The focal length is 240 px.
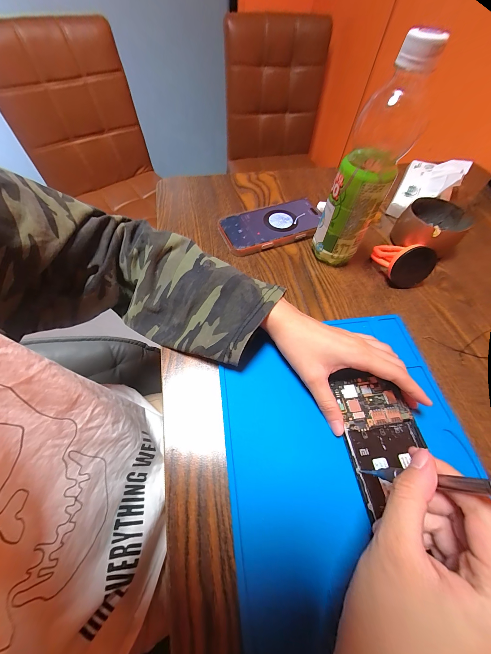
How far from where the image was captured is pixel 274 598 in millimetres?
165

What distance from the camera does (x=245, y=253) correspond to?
0.345 meters

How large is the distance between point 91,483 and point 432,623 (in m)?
0.333

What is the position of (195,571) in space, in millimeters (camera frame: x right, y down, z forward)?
(-36, 180, 172)

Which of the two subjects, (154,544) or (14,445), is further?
(154,544)

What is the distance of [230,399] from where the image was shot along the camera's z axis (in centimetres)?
23.9

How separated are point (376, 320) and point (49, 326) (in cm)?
40.5

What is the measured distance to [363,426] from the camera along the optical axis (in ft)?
0.730

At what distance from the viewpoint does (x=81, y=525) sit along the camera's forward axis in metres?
0.271

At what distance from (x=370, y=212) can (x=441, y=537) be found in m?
0.291

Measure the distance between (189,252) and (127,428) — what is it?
0.807 ft

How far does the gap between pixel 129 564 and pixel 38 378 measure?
0.855 ft

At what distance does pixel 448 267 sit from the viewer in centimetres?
34.9

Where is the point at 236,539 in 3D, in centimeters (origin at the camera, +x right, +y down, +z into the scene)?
(-0.7, 16.7, 18.4)

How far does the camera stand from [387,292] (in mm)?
321

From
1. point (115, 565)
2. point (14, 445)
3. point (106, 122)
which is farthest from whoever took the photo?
point (106, 122)

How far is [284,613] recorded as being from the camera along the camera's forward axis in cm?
16.0

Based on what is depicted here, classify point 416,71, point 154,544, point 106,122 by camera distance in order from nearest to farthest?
point 416,71 < point 154,544 < point 106,122

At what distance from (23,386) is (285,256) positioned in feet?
1.102

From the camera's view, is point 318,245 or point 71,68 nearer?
point 318,245

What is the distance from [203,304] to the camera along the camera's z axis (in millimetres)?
245

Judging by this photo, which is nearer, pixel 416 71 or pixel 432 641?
pixel 432 641

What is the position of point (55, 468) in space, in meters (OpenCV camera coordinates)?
(-0.206, 0.154, 0.254)
